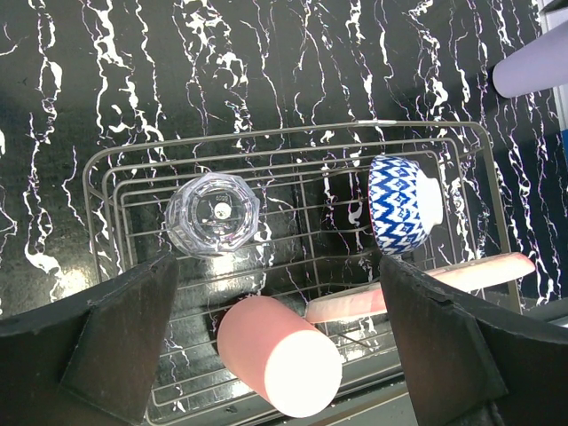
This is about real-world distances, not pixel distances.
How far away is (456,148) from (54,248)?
52.7 cm

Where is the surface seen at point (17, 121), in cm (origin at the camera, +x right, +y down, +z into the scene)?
(-25.9, -9.2, 33.1)

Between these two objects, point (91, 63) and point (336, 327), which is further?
point (336, 327)

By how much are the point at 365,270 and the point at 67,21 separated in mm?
434

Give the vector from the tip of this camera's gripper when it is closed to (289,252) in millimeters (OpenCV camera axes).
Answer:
(7, 24, 262)

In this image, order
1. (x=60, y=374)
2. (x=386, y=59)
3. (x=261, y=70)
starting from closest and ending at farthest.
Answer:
(x=60, y=374) → (x=261, y=70) → (x=386, y=59)

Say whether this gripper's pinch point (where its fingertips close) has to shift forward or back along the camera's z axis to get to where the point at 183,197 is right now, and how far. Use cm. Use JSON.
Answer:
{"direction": "forward", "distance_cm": 11.8}

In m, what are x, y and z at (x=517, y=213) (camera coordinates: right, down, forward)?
(0.370, -0.005, 0.545)

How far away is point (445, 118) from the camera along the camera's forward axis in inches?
20.22

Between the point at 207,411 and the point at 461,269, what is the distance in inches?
11.60

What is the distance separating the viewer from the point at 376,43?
483mm

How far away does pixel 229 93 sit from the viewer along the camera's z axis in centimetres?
40.5

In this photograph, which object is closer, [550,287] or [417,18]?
[417,18]

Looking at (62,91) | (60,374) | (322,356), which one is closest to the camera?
(60,374)

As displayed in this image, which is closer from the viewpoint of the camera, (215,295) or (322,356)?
(322,356)

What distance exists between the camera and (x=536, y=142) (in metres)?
0.574

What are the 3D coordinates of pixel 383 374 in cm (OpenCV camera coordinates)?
(12.6, 20.2, 44.1)

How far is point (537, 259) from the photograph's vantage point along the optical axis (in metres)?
0.550

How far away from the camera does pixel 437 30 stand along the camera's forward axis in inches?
20.62

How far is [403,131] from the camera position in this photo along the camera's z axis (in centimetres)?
48.4

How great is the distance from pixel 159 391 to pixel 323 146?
331 mm

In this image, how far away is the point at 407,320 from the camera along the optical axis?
0.390ft

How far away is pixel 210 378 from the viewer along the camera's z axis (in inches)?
14.52

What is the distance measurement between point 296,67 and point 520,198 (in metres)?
0.412

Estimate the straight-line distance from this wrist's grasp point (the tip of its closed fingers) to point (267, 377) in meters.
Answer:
0.127

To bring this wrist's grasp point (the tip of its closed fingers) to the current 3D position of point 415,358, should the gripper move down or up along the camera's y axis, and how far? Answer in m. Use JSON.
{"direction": "down", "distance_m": 0.027}

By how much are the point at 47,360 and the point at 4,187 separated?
0.343 meters
